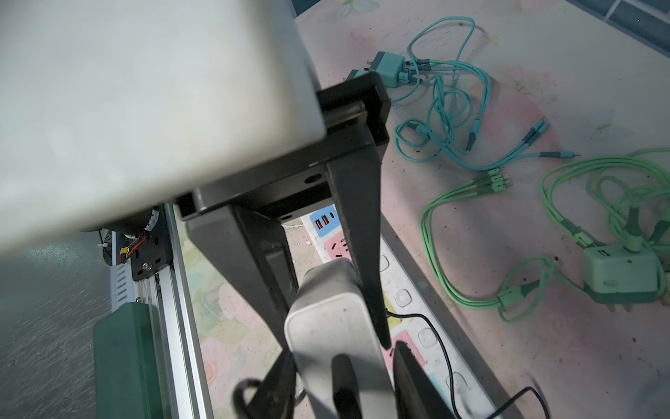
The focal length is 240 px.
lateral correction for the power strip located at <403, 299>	7.0 centimetres to the right.
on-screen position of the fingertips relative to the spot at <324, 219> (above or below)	Below.
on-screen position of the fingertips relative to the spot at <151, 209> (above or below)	Below.
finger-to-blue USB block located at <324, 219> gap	22.2 centimetres.
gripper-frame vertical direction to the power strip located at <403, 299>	Down.
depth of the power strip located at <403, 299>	25.5 centimetres.
